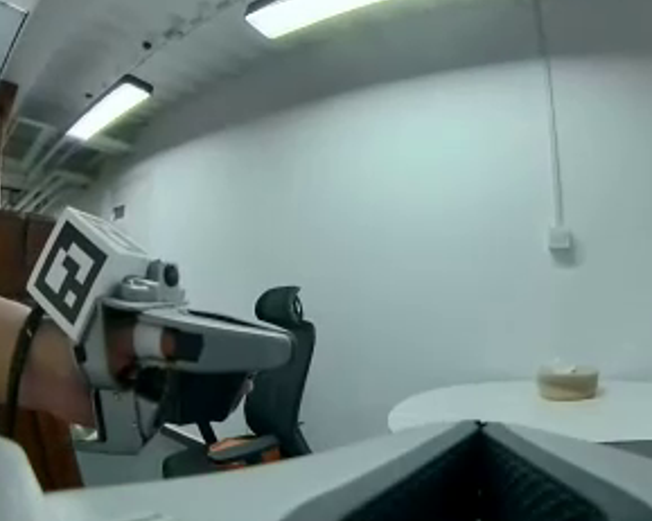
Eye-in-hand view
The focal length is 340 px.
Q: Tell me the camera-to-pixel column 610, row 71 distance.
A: about 99 cm
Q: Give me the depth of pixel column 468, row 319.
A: about 134 cm
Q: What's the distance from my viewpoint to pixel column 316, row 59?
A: about 199 cm
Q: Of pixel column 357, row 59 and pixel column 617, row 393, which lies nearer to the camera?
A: pixel column 617, row 393
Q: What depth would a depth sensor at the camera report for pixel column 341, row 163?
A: about 179 cm
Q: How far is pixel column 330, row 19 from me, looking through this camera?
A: about 178 cm
